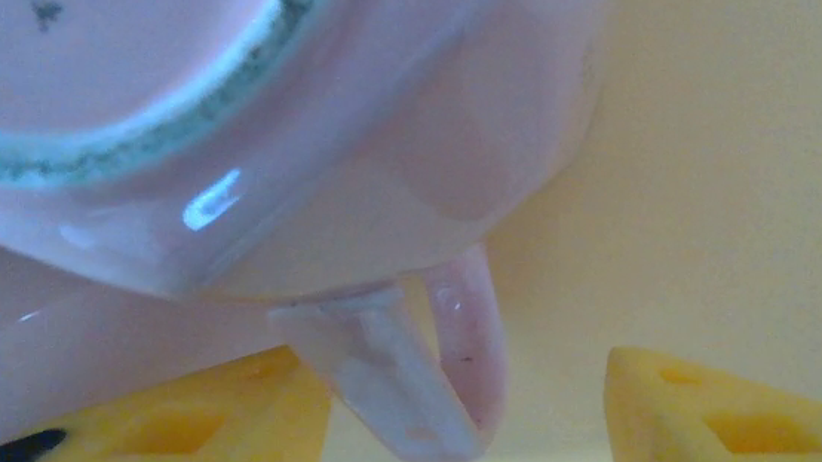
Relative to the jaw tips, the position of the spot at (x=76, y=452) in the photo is lower.
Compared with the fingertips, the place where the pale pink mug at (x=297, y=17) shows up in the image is higher.
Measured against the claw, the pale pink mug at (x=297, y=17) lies left.
